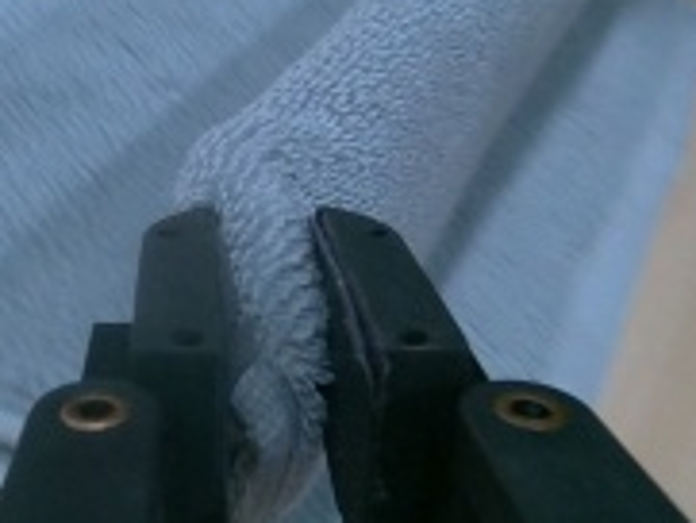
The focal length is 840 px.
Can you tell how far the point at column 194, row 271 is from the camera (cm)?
It's roughly 8.8 centimetres from the lens.
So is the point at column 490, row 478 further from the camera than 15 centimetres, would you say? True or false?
false
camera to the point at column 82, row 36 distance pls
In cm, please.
That's 22.9 centimetres.
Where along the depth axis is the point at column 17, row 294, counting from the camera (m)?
Close to 0.171 metres.
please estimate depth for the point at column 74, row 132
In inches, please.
The depth is 8.1 inches.
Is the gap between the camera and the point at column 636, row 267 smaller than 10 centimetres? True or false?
false
